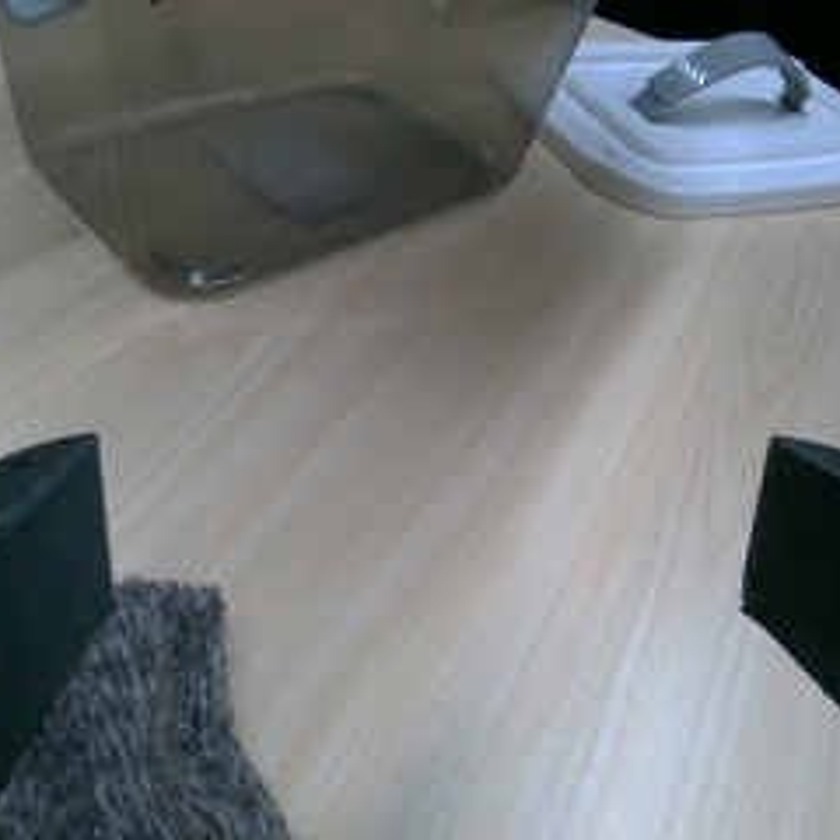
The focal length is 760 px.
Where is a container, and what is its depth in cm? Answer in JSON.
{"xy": [253, 131], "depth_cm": 23.1}
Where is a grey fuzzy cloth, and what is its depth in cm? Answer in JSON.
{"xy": [134, 771], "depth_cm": 14.0}
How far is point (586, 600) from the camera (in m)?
0.21
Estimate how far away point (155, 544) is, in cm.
20.3
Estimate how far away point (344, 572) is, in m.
0.21
